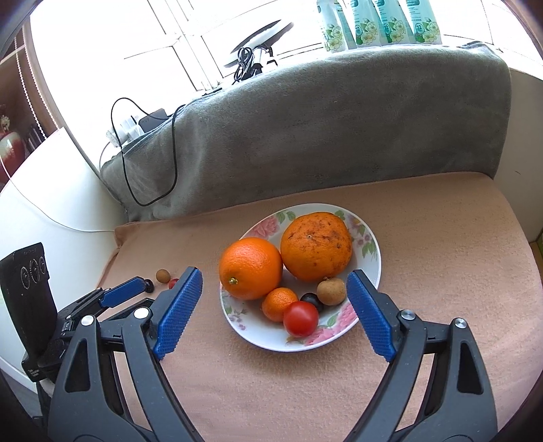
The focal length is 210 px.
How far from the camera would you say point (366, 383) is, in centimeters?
approximately 12 cm
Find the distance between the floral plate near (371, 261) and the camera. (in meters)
approximately 0.18 m
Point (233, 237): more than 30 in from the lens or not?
nope
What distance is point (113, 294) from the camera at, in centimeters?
approximately 16 cm
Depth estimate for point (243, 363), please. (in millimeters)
approximately 182 mm
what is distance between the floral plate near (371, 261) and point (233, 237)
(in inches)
approximately 8 in
